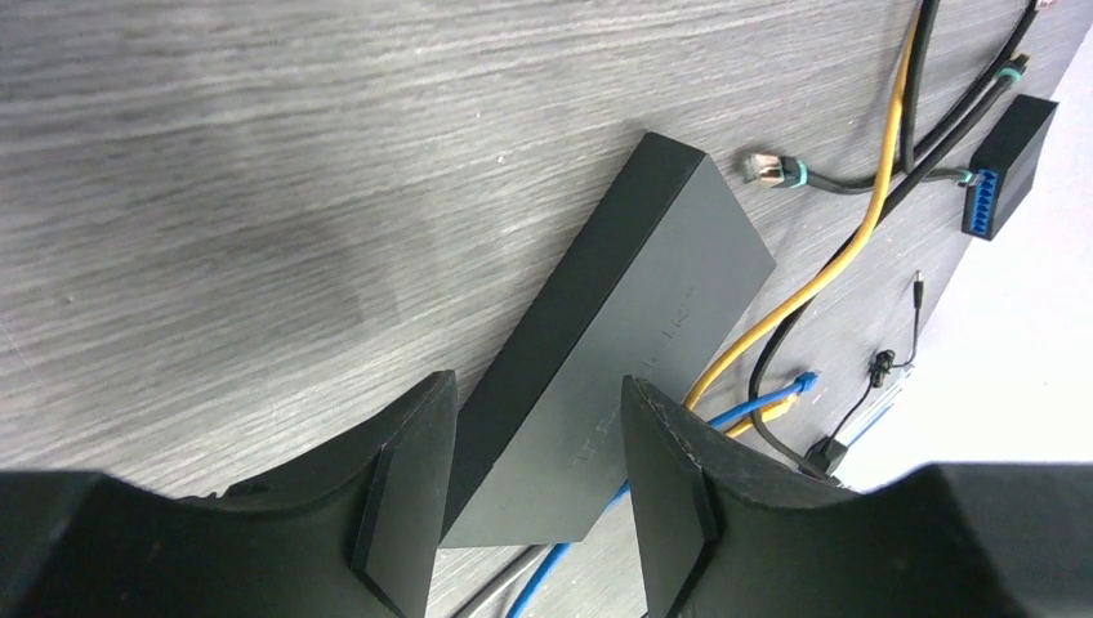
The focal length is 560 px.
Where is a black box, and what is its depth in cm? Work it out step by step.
Pixel: (665, 267)
Opposite edges: (478, 545), (724, 180)
Apparent size = √((724 − 478)² + (545 − 180)²) = 440 px
Real size ≈ 16.0 cm
Depth = focal length × real size ÷ apparent size = 560 × 16.0 ÷ 440 = 20.4 cm
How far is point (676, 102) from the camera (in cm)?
19.2
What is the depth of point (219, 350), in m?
0.133
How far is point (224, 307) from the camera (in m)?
0.129
